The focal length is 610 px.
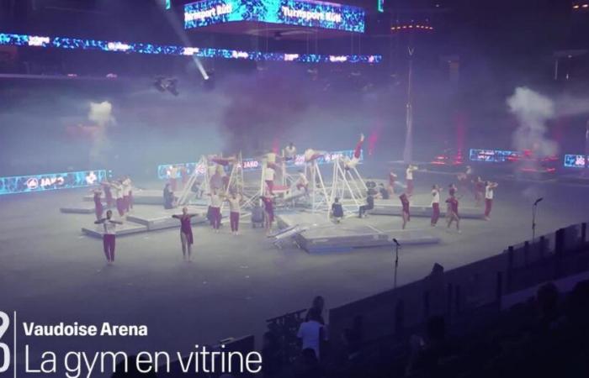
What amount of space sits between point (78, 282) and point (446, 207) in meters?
14.4

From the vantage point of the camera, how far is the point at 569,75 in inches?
1345

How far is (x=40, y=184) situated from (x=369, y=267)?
65.8ft

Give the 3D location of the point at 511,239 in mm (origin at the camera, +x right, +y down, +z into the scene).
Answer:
(6806, 1599, 19312)

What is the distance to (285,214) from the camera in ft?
74.3

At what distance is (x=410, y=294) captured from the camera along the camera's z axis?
11281 mm

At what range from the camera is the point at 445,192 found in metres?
29.1

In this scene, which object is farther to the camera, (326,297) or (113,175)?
(113,175)

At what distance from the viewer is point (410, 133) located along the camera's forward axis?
37125 mm

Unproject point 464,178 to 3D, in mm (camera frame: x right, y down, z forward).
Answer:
(7493, -465, 27172)

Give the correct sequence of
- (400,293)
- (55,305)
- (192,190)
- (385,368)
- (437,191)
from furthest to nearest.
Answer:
(192,190) → (437,191) → (55,305) → (400,293) → (385,368)

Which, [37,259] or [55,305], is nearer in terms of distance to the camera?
[55,305]

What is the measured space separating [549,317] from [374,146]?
3785 cm

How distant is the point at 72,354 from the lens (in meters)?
10.6

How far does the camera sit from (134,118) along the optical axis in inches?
1363

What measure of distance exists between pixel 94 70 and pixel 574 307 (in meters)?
25.7

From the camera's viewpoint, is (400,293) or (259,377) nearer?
(259,377)

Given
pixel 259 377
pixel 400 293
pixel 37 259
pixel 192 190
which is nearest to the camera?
pixel 259 377

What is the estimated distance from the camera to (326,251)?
59.0 ft

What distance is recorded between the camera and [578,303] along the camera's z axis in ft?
22.4

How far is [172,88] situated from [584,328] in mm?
25154

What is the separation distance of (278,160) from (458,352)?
63.9 ft

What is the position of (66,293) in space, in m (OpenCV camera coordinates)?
(-5.19, 2.38, 13.97)
